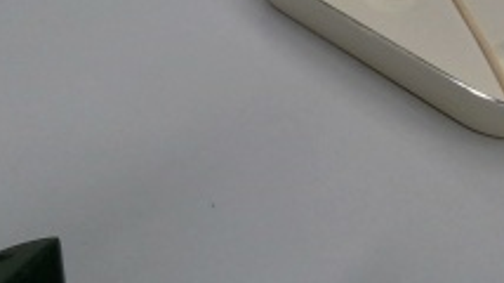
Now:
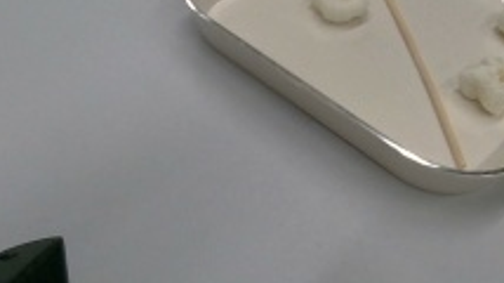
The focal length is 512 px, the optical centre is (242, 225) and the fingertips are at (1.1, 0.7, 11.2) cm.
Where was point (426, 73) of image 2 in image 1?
[480, 36]
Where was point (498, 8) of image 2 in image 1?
out of view
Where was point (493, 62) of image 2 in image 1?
out of view
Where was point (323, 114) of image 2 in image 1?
[390, 61]
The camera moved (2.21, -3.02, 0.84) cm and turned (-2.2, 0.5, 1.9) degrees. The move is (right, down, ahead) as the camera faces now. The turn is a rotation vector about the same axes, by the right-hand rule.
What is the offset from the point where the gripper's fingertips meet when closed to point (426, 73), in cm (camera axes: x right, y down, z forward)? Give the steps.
Same point in image 1: (480, 36)
Lens distortion: small
With the camera's turn undone = (480, 36) rotated by (2.2, -0.5, -1.9) degrees = (471, 6)
Disparity in y = 6 − 73 = -67 px
Pixels from centre = 6 − 225 = -219 px
Depth = (focal length × move down − pixels from centre × move ahead) ÷ disparity = (512 × (-3.02) − (-219) × 0.84) ÷ (-67) = (-1546.24 − (-183.96)) ÷ (-67) = -1362.28 ÷ (-67) = 20.3 cm
Right of the camera = (x − centre x) × depth ÷ focal length = (426 − 242) × 20.3 ÷ 512 = 7.3 cm
Down from the camera = (y − centre y) × depth ÷ focal length = (73 − 225) × 20.3 ÷ 512 = -6.0 cm
From the fingertips = (right, down, depth) − fingertips = (7.3, -6.0, 20.3) − (1.1, 0.7, 11.2) = (6.2, -6.7, 9.1) cm
Between the fingers? no
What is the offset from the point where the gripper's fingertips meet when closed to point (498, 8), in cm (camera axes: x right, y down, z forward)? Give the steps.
Same point in image 1: out of view, so can't triangulate
Depth ≈ 23.0 cm
Right of the camera ≈ 11.6 cm
Down from the camera ≈ -9.9 cm
From the fingertips = (right, down, depth) − fingertips = (11.6, -9.9, 23.0) − (1.1, 0.7, 11.2) = (10.5, -10.6, 11.8) cm
Between the fingers? no
